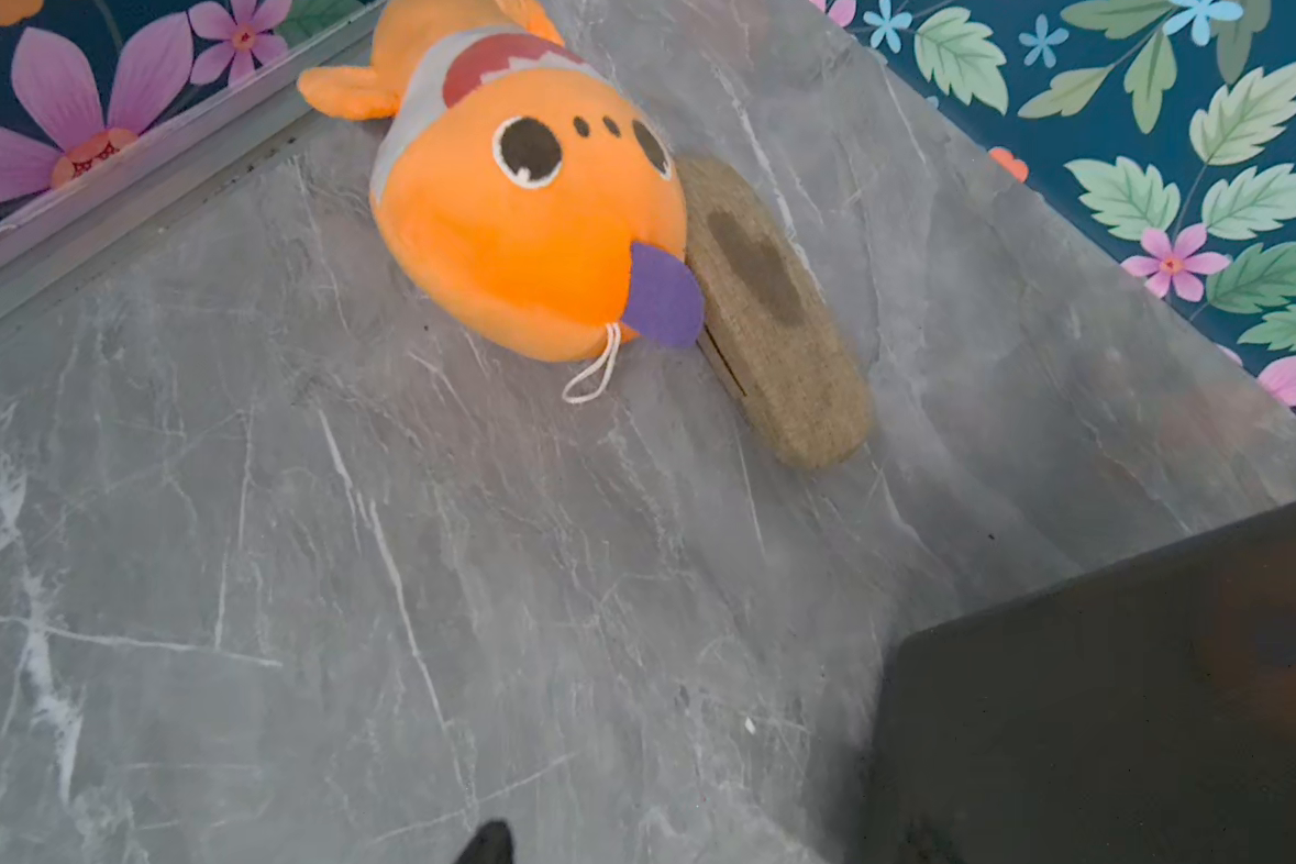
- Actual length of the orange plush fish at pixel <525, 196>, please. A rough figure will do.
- 7 inches.
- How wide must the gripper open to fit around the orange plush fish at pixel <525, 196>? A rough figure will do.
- 4 inches.
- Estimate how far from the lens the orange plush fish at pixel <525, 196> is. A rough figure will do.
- 10 inches.
